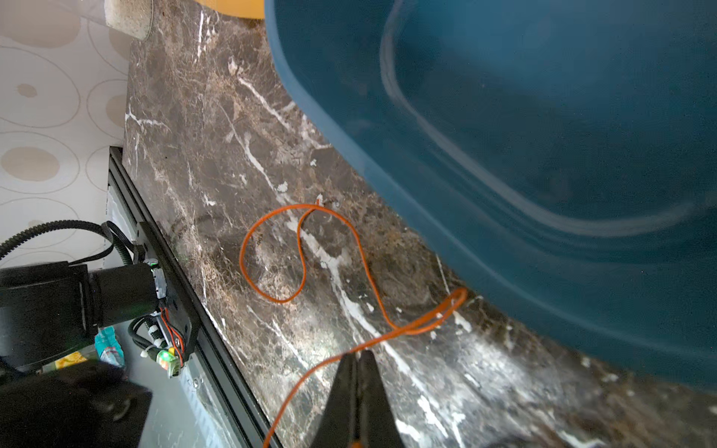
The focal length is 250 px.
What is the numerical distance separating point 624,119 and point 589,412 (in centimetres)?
10.0

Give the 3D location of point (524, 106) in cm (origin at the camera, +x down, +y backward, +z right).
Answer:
(-4.2, -9.7, 6.4)

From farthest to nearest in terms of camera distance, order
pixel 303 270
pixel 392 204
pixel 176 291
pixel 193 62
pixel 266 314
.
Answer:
1. pixel 176 291
2. pixel 193 62
3. pixel 266 314
4. pixel 303 270
5. pixel 392 204

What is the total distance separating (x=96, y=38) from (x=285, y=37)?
52.0 centimetres

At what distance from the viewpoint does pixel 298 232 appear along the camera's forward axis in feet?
0.597

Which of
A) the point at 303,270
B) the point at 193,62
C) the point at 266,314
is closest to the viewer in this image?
the point at 303,270

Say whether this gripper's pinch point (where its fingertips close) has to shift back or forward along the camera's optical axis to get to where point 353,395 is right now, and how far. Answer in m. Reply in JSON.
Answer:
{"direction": "back", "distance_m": 0.023}

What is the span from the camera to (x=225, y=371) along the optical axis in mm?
260

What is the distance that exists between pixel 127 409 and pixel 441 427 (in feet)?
0.457

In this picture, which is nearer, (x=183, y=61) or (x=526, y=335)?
(x=526, y=335)

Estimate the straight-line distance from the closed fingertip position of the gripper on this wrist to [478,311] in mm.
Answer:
61

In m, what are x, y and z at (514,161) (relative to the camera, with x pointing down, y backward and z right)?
(-0.022, -0.100, 0.062)

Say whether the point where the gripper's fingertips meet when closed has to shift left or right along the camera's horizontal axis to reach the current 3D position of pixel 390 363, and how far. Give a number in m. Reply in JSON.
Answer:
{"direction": "right", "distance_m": 0.020}

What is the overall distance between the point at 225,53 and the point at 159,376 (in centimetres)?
42.2

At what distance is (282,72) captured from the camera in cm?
8.4

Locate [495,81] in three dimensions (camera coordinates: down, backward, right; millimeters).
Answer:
(-54, -102, 56)

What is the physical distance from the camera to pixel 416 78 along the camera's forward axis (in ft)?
0.391

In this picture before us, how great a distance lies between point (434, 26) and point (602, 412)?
16.1 centimetres

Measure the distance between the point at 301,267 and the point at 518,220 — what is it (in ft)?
0.452

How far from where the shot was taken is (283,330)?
0.199 metres

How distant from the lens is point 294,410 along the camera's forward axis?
0.199 metres

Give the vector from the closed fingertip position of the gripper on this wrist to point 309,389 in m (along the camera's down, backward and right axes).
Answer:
(0.066, -0.092, -0.036)

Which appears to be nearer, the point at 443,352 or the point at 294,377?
the point at 443,352

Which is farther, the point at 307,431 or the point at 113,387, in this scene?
the point at 307,431

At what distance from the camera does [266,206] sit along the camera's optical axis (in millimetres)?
203

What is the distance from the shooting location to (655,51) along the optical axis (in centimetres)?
7.7

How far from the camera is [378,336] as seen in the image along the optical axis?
0.148 m
